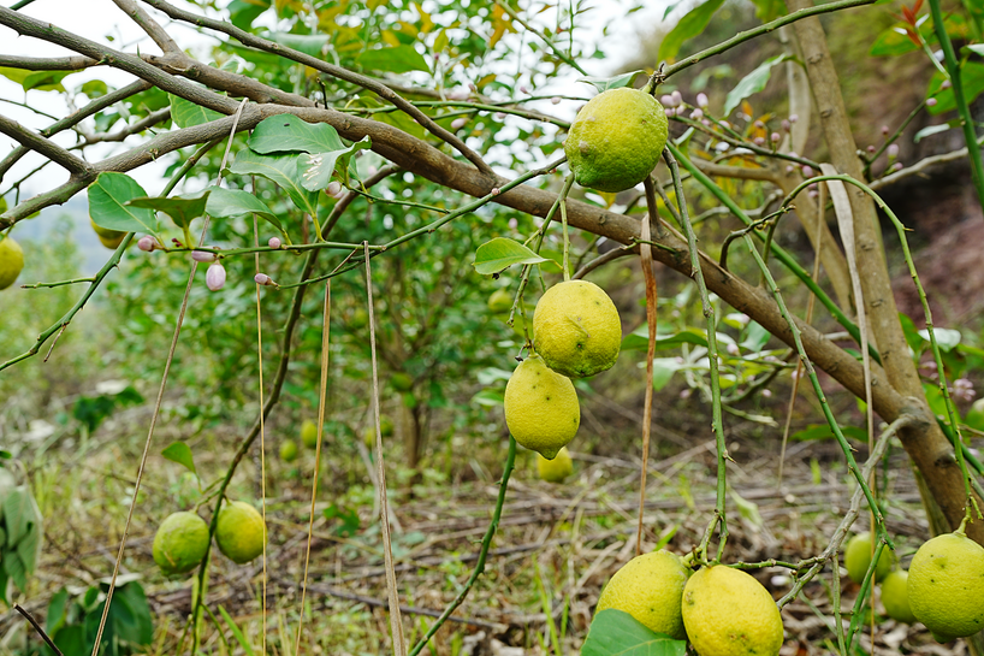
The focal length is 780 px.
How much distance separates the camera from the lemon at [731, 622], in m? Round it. 0.49
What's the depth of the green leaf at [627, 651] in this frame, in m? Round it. 0.49
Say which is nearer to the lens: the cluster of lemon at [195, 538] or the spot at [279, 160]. spot at [279, 160]
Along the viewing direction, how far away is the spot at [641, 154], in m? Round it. 0.53
